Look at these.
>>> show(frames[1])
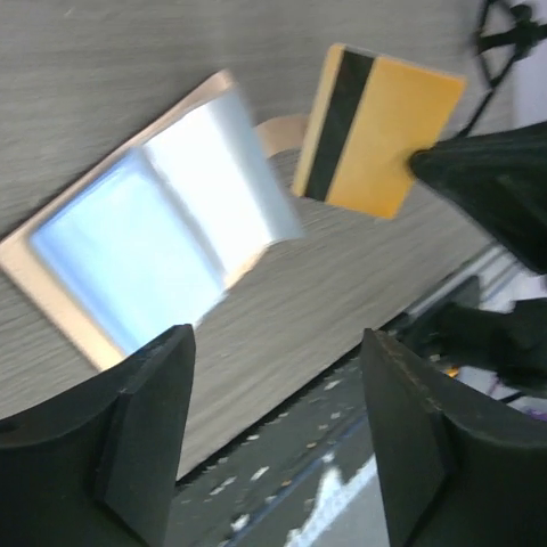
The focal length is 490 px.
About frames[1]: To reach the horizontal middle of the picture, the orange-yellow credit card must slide left.
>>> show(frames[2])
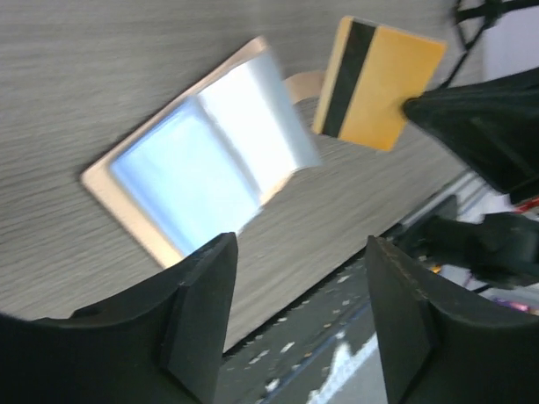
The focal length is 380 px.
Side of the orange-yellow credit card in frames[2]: right.
